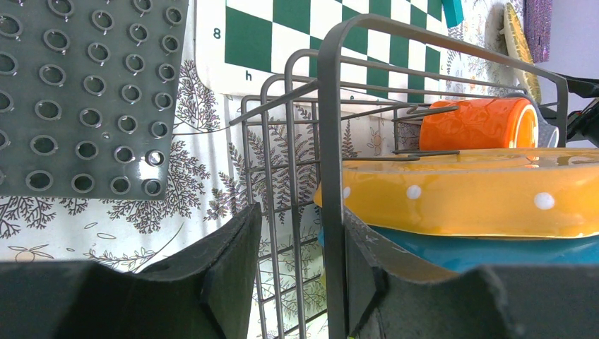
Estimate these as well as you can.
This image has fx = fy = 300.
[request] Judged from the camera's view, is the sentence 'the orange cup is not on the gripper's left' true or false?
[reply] True.
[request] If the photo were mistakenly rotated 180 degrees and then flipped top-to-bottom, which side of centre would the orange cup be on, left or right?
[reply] Left.
